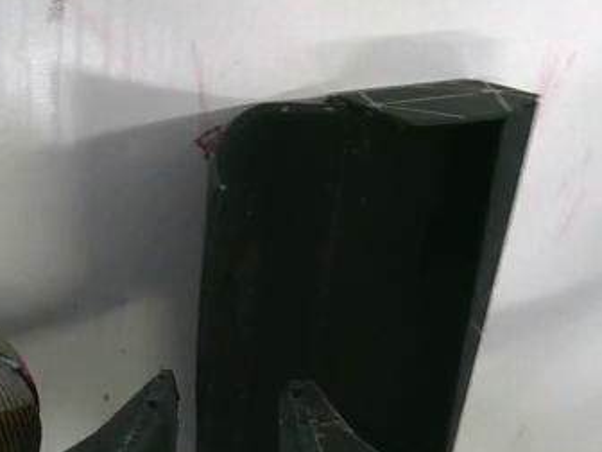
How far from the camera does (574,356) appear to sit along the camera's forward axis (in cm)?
32.3

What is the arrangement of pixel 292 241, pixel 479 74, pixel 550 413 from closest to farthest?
1. pixel 292 241
2. pixel 479 74
3. pixel 550 413

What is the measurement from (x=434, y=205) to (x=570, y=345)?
160 mm

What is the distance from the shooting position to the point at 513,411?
31.2 centimetres

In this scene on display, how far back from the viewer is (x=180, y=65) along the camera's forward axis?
0.15 meters

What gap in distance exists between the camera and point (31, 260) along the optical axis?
0.489 ft

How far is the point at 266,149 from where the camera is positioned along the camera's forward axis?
0.560ft

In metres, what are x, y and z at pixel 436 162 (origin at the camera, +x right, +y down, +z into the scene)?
(0.035, -0.016, 0.189)

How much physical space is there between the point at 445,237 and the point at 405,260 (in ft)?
0.04

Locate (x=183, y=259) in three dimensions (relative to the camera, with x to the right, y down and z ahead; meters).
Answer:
(-0.029, 0.008, 0.173)

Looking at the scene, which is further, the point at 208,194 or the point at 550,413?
the point at 550,413

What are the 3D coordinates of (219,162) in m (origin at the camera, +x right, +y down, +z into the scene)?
(-0.019, -0.015, 0.165)

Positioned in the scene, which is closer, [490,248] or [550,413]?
[490,248]

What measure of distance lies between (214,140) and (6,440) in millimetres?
80

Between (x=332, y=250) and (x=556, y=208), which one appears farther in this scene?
(x=556, y=208)

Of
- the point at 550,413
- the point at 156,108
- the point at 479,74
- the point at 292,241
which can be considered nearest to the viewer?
the point at 156,108

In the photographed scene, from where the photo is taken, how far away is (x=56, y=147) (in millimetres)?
143

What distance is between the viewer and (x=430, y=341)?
207mm

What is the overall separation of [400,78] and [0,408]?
5.05 inches

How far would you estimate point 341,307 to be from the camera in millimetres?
197

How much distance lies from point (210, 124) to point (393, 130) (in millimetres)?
47

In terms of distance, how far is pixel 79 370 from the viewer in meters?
0.17

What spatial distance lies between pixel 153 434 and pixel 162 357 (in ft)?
0.25
